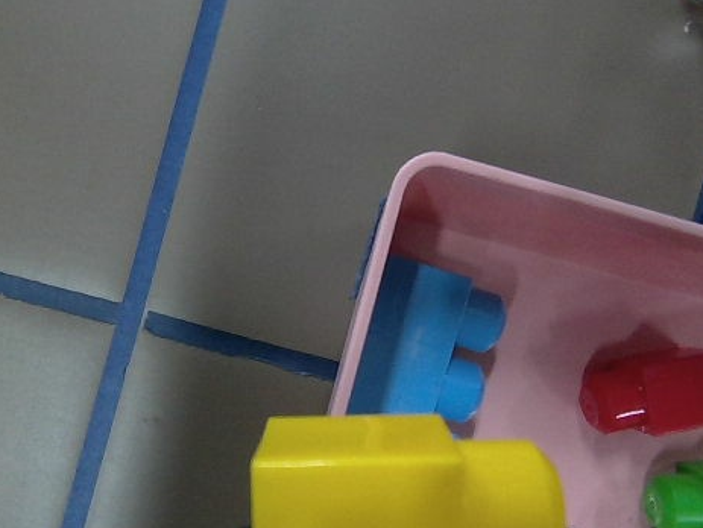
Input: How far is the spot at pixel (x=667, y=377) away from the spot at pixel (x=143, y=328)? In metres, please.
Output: 0.226 m
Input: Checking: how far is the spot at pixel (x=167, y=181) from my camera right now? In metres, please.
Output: 0.313 m
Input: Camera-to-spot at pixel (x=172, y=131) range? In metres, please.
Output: 0.313 m
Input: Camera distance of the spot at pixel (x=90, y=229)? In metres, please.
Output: 0.310 m
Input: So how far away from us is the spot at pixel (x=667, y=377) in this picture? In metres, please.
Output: 0.293 m
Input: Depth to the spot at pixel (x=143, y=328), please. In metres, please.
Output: 0.310 m
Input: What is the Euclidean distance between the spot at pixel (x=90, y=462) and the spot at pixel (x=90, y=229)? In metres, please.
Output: 0.102 m
